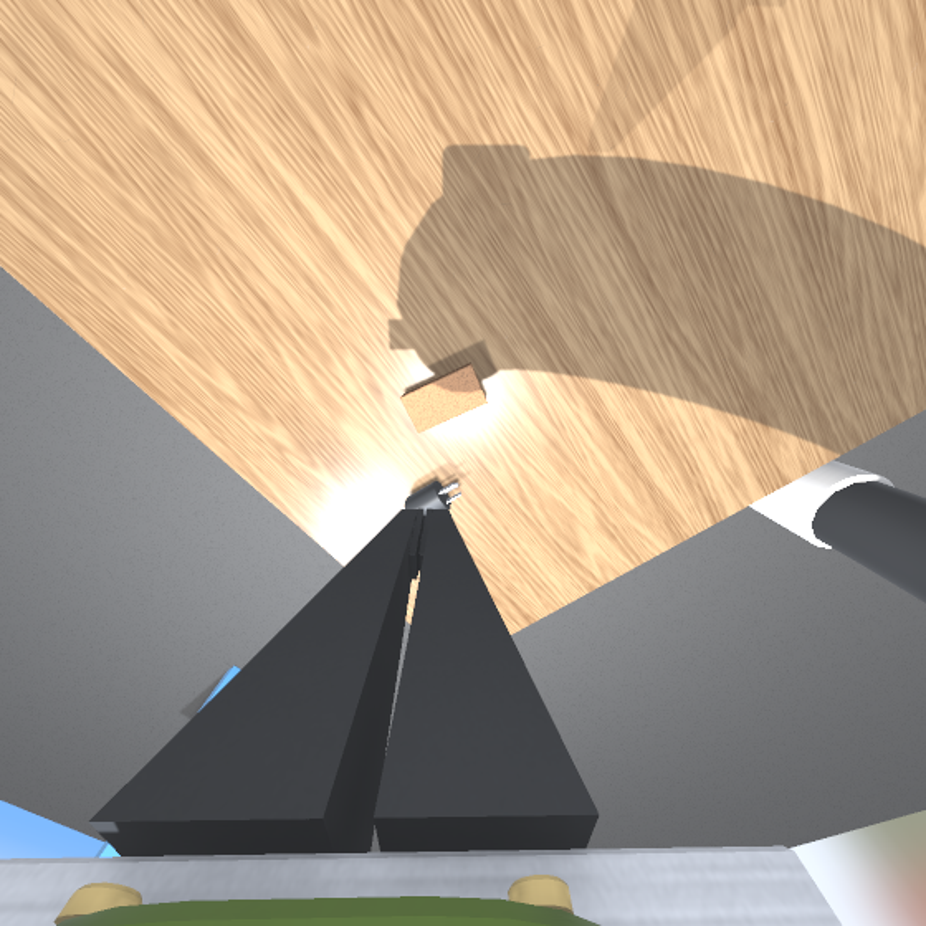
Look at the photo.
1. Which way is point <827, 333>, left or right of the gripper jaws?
Right
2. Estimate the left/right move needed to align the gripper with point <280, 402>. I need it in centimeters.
Left 16.5 centimeters
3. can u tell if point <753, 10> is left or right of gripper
Right
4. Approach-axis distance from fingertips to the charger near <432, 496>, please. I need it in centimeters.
~18.5 centimeters
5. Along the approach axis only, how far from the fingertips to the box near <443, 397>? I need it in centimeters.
~19.2 centimeters
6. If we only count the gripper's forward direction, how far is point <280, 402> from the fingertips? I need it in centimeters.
~22.2 centimeters
